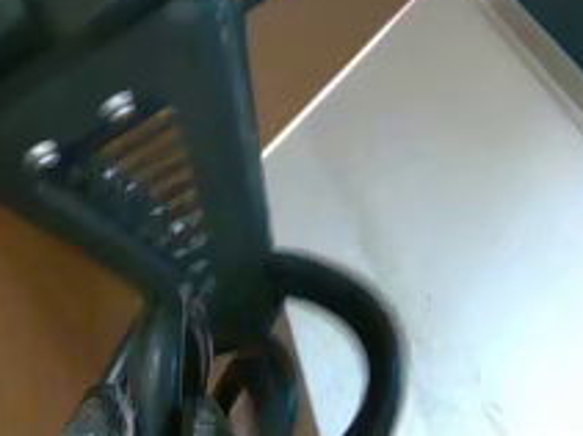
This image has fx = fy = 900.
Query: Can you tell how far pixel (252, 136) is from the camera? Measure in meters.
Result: It's about 0.202 meters away.
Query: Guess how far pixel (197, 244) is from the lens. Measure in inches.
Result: Around 7.9 inches.
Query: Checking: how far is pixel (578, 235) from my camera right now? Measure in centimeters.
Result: Depth: 77.3 centimeters.
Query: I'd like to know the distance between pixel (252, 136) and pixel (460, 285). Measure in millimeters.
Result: Estimated: 664 millimeters.
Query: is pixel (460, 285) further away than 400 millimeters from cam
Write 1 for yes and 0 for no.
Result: 1
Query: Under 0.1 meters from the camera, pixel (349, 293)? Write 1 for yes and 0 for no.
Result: 0
